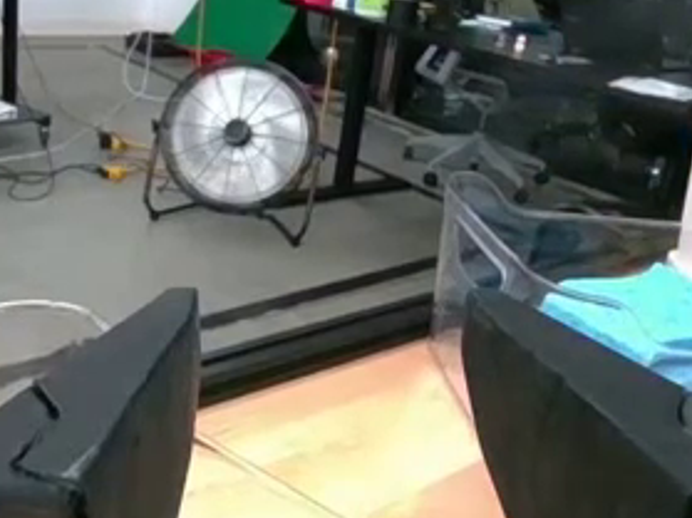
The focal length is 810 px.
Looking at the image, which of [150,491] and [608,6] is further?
[608,6]

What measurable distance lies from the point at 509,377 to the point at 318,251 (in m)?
2.326

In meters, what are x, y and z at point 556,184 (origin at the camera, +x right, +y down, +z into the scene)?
(0.721, -0.265, 2.886)

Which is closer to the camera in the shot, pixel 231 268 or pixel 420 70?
pixel 231 268

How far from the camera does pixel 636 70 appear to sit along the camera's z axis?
234.0 centimetres

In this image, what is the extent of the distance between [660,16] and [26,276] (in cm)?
193.7

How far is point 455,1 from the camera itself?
2605mm

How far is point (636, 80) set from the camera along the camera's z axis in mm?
2153

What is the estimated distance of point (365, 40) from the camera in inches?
99.50

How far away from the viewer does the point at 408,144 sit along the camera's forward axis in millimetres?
3448

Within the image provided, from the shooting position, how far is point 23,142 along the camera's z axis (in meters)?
2.903

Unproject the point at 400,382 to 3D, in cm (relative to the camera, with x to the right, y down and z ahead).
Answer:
(2.9, 6.9, 46.5)

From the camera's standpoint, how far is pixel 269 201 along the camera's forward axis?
2.412m

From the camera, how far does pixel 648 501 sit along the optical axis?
0.225 ft

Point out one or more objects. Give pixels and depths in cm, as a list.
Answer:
- round fan (234, 140): 237.5 cm

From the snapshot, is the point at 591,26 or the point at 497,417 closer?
the point at 497,417

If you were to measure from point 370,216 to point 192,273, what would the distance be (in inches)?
30.30

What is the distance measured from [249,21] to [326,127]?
0.529 m
